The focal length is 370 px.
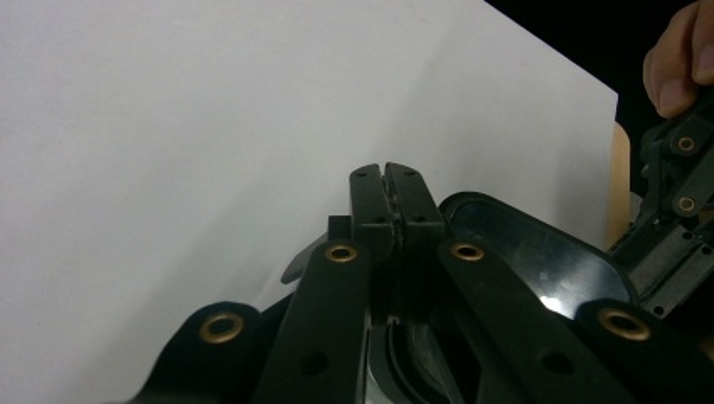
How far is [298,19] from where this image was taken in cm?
28.1

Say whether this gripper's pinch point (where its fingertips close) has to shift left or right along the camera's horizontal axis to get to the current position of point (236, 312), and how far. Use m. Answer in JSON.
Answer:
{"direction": "left", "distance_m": 0.031}

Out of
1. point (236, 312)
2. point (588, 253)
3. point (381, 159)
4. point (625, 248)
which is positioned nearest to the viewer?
point (236, 312)

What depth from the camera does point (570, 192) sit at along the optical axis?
30.5 cm

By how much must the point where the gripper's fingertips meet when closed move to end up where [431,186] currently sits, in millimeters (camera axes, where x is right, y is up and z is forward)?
(41, 13, 140)

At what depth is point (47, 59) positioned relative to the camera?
0.632 ft

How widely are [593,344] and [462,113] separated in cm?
26.7

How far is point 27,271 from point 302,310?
6.01 inches

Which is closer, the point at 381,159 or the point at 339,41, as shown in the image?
the point at 381,159

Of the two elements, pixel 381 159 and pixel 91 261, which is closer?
pixel 91 261

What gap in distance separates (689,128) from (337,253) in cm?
14.2

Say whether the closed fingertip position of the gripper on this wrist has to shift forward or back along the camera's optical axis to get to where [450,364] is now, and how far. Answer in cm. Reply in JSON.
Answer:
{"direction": "back", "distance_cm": 4.0}

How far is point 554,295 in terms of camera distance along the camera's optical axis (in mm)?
118

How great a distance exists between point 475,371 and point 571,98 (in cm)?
39.5

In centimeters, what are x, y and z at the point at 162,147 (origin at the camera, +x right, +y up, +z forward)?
(-10.4, 2.9, 19.4)

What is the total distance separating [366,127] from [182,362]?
0.713 feet

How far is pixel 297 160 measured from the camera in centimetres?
22.1

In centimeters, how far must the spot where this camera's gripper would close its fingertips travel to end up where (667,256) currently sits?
10.8

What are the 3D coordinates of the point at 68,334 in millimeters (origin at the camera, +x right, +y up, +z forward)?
(-115, -52, 144)

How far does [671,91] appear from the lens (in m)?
0.14

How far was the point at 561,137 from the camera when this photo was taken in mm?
339

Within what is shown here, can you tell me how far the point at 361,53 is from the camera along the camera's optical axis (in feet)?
0.95

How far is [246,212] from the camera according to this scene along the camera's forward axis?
194mm

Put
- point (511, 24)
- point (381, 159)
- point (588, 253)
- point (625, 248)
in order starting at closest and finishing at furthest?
1. point (588, 253)
2. point (625, 248)
3. point (381, 159)
4. point (511, 24)

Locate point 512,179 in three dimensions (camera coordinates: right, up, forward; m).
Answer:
(0.122, 0.018, 0.286)

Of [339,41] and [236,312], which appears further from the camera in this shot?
[339,41]

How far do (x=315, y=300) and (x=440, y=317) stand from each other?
1.18 inches
